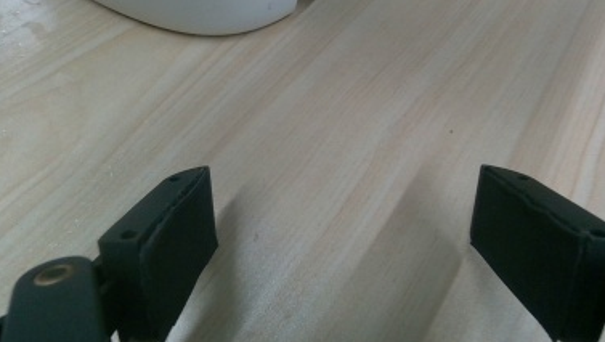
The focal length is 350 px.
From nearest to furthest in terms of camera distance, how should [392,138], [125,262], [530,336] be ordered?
[125,262], [530,336], [392,138]

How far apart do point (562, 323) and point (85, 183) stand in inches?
5.46

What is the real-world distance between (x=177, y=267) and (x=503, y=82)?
14.4cm

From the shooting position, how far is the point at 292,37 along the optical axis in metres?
0.15

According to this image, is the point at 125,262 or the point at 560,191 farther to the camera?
the point at 560,191

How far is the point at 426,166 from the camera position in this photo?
12.7 cm

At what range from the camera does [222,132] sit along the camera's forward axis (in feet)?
0.43

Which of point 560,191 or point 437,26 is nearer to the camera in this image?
point 560,191

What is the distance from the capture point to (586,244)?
0.198 feet

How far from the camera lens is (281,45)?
0.496 ft

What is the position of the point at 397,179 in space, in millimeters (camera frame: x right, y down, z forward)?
(34, 3, 124)

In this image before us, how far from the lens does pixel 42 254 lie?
4.35 inches

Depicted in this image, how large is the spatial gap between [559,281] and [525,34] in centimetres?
13.2

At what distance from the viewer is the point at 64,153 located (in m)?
0.13

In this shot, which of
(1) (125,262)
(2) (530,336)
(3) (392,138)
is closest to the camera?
(1) (125,262)

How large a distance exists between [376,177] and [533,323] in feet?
0.21

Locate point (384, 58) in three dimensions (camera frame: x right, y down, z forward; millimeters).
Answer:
(35, -49, 149)

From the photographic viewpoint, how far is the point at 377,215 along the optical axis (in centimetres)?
11.8

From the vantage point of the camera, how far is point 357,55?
0.15 metres

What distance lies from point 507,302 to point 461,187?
0.130ft

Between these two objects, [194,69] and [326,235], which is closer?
[326,235]

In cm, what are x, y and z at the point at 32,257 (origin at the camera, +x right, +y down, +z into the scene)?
(-8.4, 2.7, 11.0)
